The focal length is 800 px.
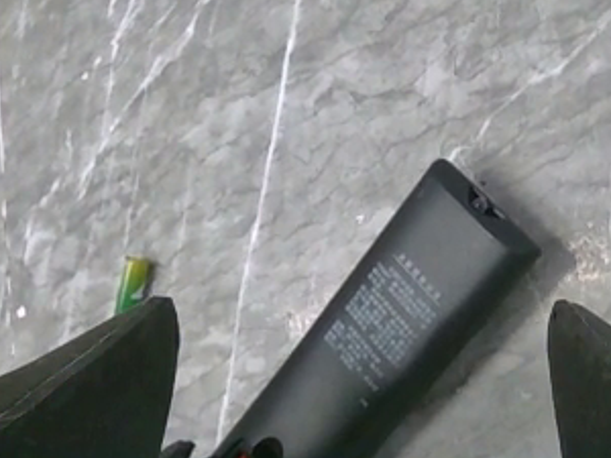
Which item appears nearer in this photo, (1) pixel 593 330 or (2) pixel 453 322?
(1) pixel 593 330

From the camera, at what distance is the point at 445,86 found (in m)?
0.286

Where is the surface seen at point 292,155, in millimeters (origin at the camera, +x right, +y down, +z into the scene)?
(-5, -29, 324)

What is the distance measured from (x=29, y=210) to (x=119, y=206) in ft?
0.217

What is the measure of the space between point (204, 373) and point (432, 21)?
0.170 metres

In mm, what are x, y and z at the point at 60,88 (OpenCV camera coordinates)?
(-122, -71, 416)

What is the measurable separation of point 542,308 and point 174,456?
5.28 inches

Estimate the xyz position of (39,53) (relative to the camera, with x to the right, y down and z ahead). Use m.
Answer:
(-0.137, -0.091, 0.429)

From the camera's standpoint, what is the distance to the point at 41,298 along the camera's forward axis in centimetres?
40.7

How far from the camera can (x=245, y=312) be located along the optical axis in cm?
33.0

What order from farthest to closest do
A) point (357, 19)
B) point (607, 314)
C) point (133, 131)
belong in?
1. point (133, 131)
2. point (357, 19)
3. point (607, 314)

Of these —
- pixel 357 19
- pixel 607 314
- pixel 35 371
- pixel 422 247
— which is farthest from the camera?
pixel 357 19

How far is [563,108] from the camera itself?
259 millimetres

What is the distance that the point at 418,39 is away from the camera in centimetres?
29.5

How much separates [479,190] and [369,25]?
0.088m

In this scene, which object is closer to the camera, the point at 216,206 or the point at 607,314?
the point at 607,314

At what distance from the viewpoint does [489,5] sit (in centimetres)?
27.8

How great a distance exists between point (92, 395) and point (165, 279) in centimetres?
24.9

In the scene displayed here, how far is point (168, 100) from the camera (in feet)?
1.212

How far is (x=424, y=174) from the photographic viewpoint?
0.268 metres

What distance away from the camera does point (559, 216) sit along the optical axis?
25.6 centimetres

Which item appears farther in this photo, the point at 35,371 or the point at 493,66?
the point at 493,66

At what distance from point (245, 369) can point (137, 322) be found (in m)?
0.199
